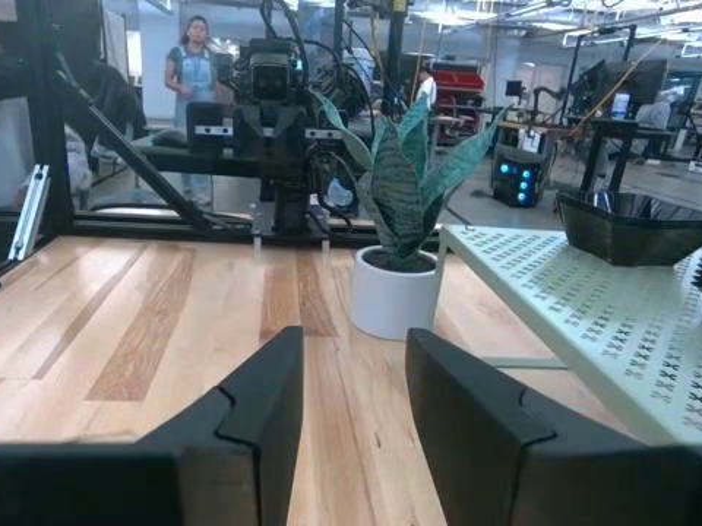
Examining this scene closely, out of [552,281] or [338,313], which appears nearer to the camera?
[552,281]

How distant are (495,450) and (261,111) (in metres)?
0.545

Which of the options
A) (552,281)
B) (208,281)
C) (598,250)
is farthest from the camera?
(208,281)

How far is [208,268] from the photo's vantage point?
63.6 cm

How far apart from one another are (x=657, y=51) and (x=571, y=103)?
2.528ft

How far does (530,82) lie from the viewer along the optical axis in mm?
4168

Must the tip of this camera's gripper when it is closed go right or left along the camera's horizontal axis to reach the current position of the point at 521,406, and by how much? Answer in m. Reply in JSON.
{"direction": "right", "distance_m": 0.023}

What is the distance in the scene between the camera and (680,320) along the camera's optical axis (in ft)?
0.919

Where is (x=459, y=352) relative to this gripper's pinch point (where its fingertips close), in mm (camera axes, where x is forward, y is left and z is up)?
(-17, -19, 3)

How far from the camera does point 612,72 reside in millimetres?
4133

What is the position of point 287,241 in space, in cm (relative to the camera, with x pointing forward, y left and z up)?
(74.7, 10.2, 3.3)

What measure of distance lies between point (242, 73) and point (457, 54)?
12.941 feet

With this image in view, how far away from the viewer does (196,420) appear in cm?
6.2

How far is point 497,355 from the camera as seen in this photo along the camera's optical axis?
0.496 meters

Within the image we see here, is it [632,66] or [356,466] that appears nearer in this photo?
[356,466]

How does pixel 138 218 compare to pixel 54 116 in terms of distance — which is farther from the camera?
pixel 138 218

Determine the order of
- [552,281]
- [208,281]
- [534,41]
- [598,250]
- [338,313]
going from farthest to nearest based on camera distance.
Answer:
[534,41]
[208,281]
[338,313]
[598,250]
[552,281]

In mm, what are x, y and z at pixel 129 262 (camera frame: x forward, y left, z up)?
(625, 303, 1)

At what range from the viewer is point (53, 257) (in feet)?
2.012

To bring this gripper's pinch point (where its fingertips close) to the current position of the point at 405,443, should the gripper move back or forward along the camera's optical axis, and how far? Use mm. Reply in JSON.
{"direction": "forward", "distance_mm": 247}

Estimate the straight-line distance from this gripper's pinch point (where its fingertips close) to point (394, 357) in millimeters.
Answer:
370

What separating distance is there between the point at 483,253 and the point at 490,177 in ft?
14.389

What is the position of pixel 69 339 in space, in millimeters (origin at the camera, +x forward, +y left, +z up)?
(430, 269, -73)

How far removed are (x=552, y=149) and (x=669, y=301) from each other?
4.483m

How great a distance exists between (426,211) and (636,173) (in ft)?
16.247

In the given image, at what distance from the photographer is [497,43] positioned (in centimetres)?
406.7

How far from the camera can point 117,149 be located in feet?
2.177
